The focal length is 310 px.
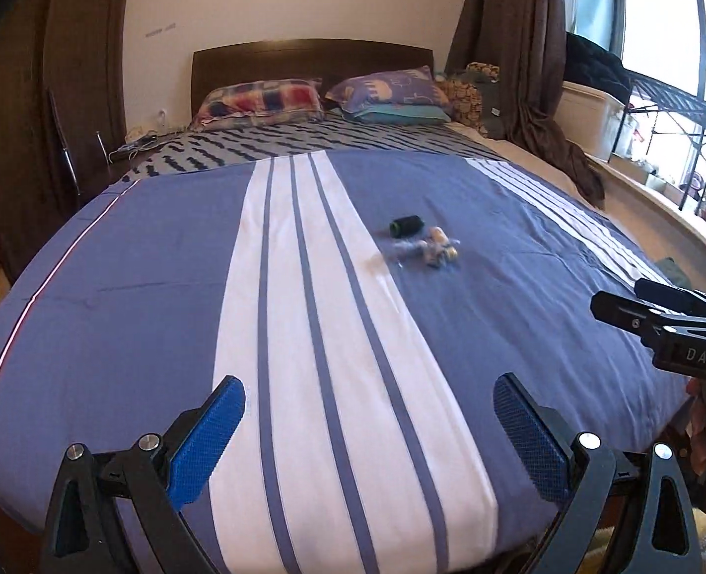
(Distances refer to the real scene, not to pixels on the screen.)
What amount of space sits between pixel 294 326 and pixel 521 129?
1.494m

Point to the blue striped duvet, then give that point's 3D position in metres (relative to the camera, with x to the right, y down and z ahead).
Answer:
(122,319), at (-0.281, 0.038, 0.293)

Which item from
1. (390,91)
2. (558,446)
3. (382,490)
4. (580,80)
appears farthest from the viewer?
(390,91)

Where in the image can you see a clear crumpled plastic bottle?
[400, 251]

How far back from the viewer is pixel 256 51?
4.372 ft

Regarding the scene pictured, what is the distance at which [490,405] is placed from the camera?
0.227 metres

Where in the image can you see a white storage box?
(594,116)

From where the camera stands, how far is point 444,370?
25.8 cm

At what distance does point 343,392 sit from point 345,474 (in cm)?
7.2

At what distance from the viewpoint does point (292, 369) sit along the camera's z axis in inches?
10.20

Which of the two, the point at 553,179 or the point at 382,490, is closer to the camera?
the point at 382,490

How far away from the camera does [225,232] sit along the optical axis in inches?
17.99

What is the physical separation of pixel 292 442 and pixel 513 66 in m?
1.731

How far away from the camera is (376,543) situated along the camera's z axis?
0.152 m

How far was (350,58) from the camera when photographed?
4.767 ft

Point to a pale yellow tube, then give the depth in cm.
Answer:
(438, 250), 38.5 cm

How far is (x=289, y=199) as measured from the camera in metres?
0.558

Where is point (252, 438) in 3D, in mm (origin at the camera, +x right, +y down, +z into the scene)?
(-78, 114, 205)

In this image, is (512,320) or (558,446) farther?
(512,320)

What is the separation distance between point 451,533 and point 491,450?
0.244 ft

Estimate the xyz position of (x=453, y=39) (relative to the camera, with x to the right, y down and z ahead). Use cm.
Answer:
(62.7, -164.7, 145.3)
